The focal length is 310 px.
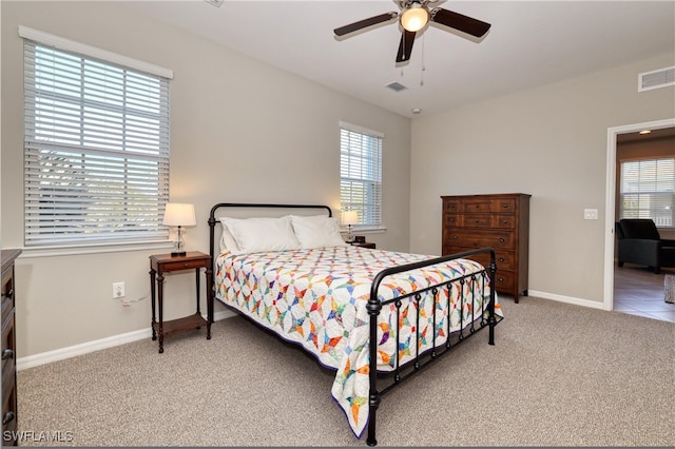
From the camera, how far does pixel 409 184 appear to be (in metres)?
5.55

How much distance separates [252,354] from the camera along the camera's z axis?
2477 millimetres

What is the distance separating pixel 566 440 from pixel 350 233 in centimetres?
328

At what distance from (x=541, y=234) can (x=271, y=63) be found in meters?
4.09

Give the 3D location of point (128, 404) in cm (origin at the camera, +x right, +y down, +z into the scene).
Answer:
(-124, 106, 183)

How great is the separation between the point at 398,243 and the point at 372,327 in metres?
3.93

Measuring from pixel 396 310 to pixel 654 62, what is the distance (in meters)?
4.15

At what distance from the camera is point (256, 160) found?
352 cm

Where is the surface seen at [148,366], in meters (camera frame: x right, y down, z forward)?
(-1.40, 1.05, 2.29)

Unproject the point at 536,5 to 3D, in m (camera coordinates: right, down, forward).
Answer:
(1.61, -1.78, 2.51)

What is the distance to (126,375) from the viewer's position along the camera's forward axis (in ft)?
7.06

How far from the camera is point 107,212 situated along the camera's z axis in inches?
102

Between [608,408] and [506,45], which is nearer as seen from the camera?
[608,408]

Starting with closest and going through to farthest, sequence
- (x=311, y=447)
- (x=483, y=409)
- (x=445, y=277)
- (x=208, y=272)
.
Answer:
(x=311, y=447) < (x=483, y=409) < (x=445, y=277) < (x=208, y=272)

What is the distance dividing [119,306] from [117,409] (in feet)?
3.69

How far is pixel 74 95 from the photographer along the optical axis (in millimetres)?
2424

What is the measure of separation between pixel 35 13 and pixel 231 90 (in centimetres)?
150

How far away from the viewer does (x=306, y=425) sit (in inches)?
65.9

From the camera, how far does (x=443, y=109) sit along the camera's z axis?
500 centimetres

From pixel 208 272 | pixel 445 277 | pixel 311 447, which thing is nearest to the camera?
pixel 311 447

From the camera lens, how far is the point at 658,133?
5766 millimetres

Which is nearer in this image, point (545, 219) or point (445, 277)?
point (445, 277)
